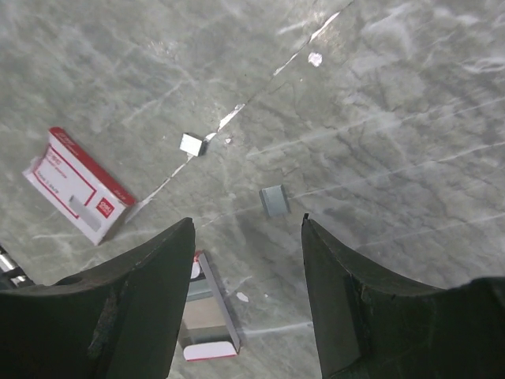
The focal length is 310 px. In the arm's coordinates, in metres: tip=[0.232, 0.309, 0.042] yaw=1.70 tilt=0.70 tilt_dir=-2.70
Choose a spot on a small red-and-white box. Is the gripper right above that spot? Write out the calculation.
Small red-and-white box: at (65, 174)
Spot straight below the gripper: (262, 210)
Offset right in the image: about -0.121 m
Offset up in the image: about 0.018 m
Image right, in the arm's axes = (cos(yaw), sin(yaw)) = (cos(1.70), sin(1.70)) = (-0.129, 0.992)
Image up, in the arm's axes = (-sin(yaw), cos(yaw)) = (-0.992, -0.129)
Move = offset right * image right + offset up * image up = -0.121 * (-0.129, 0.992) + 0.018 * (-0.992, -0.129) = (-0.002, -0.122) m
Goal = tip + move = (0.232, 0.309) + (-0.002, -0.122) = (0.230, 0.187) m
Distance to move = sqrt((-0.002)^2 + (-0.122)^2) = 0.122 m
Lined up (within 0.02 m)? 0.122 >= 0.02, so no
